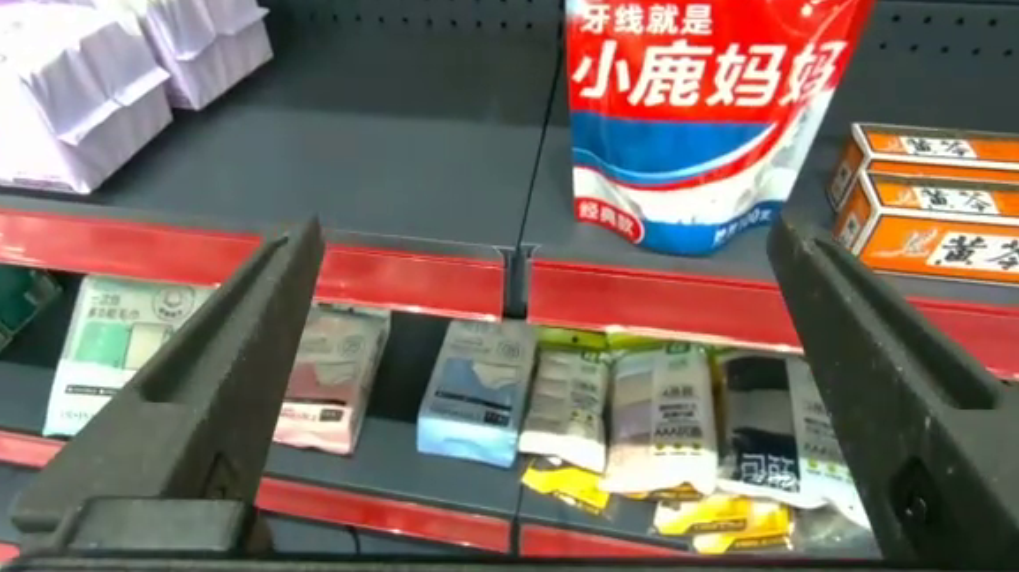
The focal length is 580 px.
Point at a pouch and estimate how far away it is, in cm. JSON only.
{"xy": [712, 87], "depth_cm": 28.0}
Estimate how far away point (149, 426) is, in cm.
7.4
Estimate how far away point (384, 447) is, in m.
0.704
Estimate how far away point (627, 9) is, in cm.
26.9
